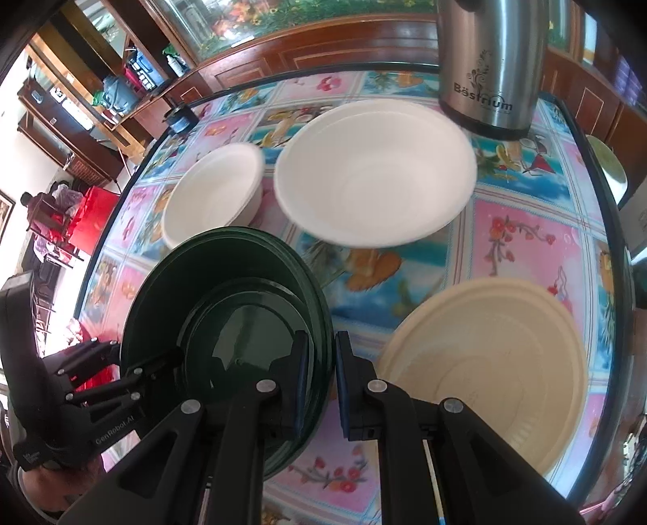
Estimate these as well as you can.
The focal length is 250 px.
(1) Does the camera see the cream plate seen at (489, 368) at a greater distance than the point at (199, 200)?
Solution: no
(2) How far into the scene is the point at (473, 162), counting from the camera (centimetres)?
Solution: 13.2
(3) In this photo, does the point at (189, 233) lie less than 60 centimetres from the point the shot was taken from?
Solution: yes
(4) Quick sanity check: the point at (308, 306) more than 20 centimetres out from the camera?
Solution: no
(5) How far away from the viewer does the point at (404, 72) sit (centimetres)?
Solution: 27.0
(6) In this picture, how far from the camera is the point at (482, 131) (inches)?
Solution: 7.6
